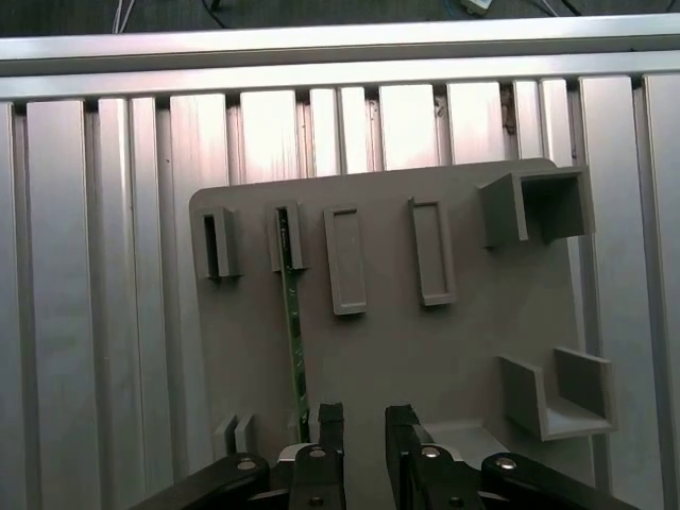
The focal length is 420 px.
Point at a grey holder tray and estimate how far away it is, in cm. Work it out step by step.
Pixel: (436, 278)
Opposite edges: (204, 356), (574, 322)
Size in pixels = sqrt((574 - 204)^2 + (356 - 322)^2) = 372 px
Real size ≈ 20.4 cm
Distance from the camera = focal length * real size / size in pixels = 420 * 20.4 / 372 = 23.0 cm
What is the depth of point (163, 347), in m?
0.232
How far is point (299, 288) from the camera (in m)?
0.228
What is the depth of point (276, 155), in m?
0.238
